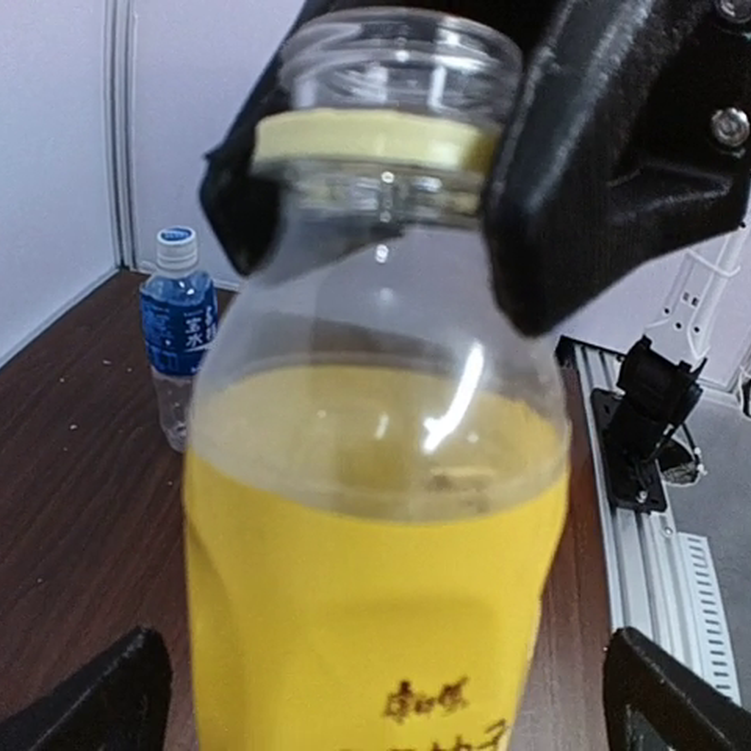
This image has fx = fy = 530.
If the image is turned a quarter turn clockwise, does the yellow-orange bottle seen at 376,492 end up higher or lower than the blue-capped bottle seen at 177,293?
Lower
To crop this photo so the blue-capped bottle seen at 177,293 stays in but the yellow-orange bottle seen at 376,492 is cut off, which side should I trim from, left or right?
Right
